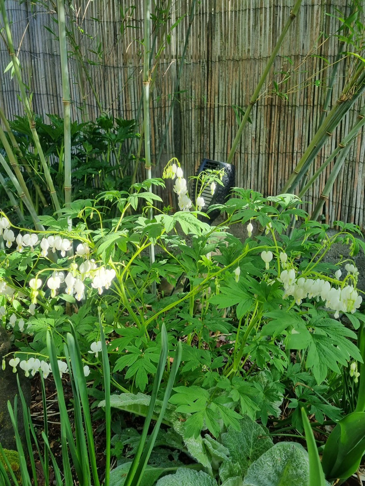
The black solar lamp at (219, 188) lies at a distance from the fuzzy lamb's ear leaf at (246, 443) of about 0.7 meters.
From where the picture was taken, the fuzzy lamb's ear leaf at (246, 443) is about 1.1 meters away.
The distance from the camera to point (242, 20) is 1.8 meters.
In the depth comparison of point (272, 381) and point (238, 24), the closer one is point (272, 381).
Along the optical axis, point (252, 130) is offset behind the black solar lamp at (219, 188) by 0.3 meters.
